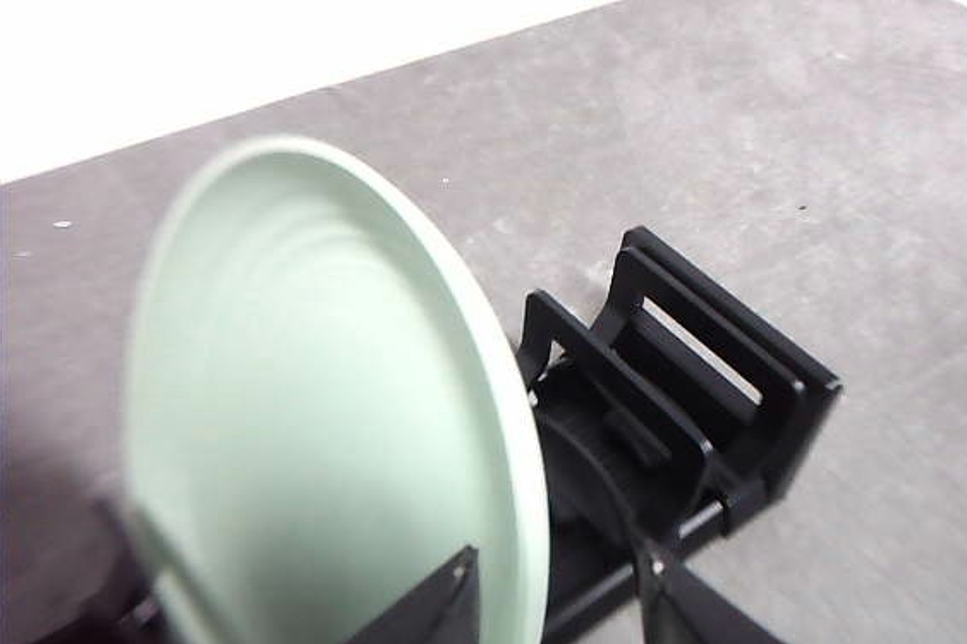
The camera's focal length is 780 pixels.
Q1. How far is the pale green plate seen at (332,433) from the end effector fingertips?
1: 11.5 cm 2: 6.2 cm
A1. 1: 11.5 cm

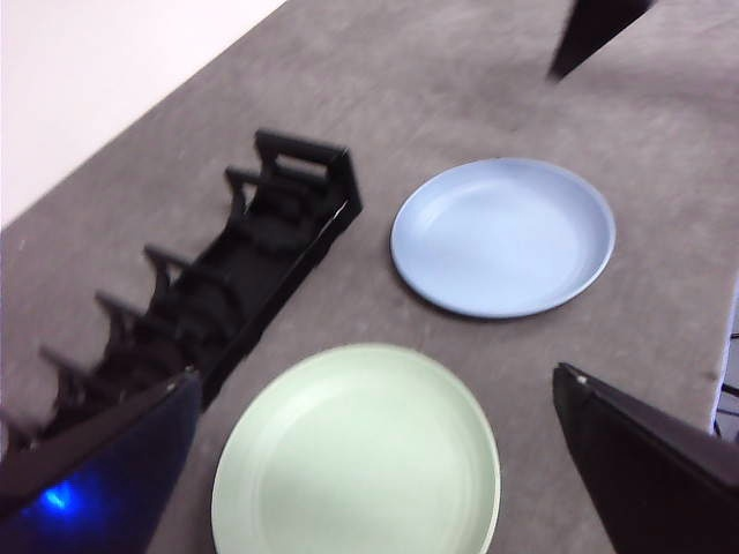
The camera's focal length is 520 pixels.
Q2. How far is the pale green plate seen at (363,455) from the end effector fingertips?
1: 5.3 cm 2: 3.3 cm
A2. 2: 3.3 cm

